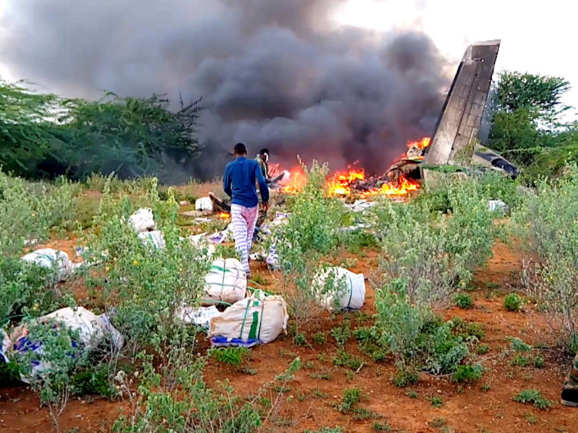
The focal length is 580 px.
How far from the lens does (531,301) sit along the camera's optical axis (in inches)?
226

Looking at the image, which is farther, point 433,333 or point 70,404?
point 433,333

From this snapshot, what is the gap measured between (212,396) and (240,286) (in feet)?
7.80

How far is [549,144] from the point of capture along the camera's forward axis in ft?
64.4

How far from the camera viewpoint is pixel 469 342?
14.9 ft

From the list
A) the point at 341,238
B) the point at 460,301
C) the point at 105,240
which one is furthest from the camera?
the point at 341,238

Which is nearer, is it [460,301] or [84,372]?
[84,372]

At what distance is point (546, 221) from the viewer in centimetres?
620

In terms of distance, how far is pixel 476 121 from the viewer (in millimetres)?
15400

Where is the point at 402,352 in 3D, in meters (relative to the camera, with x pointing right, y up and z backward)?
(0.79, -0.94, -4.00)

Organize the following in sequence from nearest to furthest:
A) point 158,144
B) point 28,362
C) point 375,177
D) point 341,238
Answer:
point 28,362, point 341,238, point 375,177, point 158,144

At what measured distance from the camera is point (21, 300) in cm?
367

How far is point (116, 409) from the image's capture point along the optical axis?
3.48 meters

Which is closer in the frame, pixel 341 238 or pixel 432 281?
pixel 432 281

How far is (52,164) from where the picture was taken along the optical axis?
18324 mm

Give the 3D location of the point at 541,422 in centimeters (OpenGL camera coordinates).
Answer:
(147, -120, -337)

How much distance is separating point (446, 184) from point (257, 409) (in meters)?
8.73

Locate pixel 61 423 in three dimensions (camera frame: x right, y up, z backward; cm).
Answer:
(-128, -117, -331)

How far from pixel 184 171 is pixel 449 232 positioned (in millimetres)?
16808

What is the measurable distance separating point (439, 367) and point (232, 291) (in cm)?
198

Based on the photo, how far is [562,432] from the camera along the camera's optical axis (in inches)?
127

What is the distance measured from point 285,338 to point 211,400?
2.02 metres

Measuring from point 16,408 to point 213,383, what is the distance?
119 centimetres
